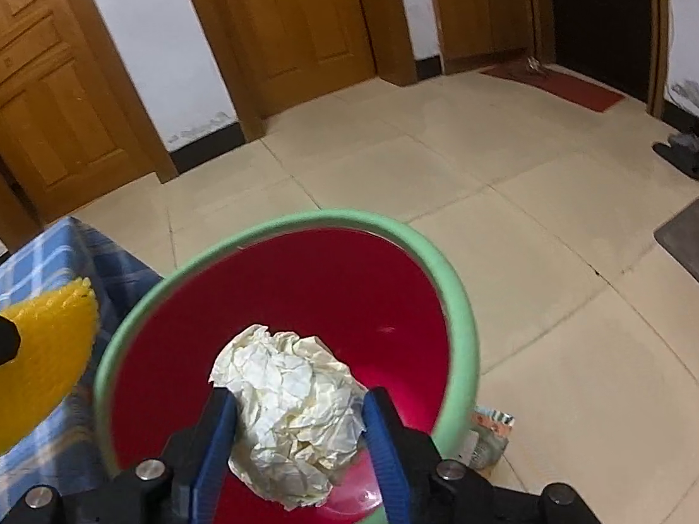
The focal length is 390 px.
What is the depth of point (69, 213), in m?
1.85
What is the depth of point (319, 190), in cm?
128.2
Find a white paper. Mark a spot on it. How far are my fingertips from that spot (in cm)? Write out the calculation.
Where the fingertips would meet: pixel (298, 405), depth ≈ 12.9 cm
White paper: pixel (299, 397), depth ≈ 11.3 cm
Forward = object depth - fingertip depth = 11.3 - 12.9 = -1.6 cm
Right of the fingertips ≈ 0.0 cm
Down from the fingertips ≈ -0.7 cm
Straight-line distance = √(forward² + right² + down²) = √((-1.6)² + 0.0² + (-0.7)²) = 1.7 cm
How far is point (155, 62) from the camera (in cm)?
131.9
